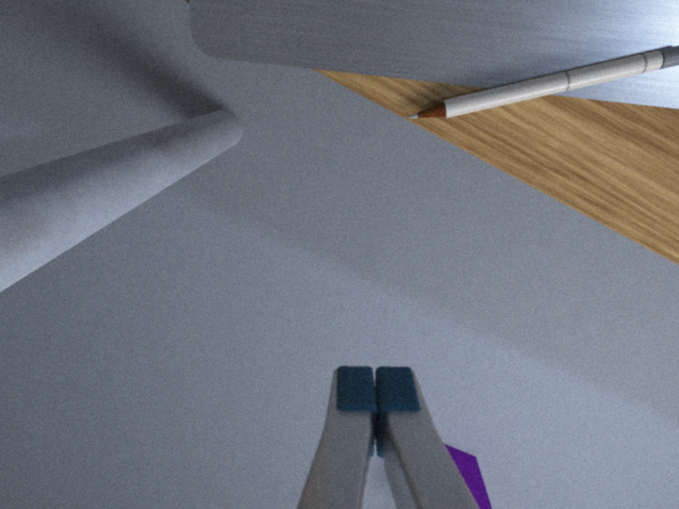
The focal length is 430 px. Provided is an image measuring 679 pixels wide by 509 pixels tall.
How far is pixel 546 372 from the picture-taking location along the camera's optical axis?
1357 mm

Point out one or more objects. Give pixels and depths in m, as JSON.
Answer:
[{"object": "pen", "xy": [554, 84], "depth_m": 0.201}]

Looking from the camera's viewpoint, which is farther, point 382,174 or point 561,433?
point 561,433

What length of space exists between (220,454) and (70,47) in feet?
4.384

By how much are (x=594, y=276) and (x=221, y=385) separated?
3.903ft

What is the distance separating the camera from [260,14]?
0.201 metres

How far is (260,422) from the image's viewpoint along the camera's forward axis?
1478 mm

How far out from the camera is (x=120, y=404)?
4.813 ft

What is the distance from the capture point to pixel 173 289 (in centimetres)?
128.3

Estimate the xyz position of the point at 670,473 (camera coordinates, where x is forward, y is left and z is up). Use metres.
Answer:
(1.510, -1.163, -0.769)

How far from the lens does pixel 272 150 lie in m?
1.110

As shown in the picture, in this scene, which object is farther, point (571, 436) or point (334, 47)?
point (571, 436)

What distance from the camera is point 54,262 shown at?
49.59 inches

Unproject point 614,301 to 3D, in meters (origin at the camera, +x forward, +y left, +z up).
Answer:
(1.250, -0.798, -0.136)

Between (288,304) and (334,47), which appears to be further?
(288,304)

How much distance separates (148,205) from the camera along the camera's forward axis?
118.0 cm

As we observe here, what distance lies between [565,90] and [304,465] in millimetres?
1603

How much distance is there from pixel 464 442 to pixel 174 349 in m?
1.022
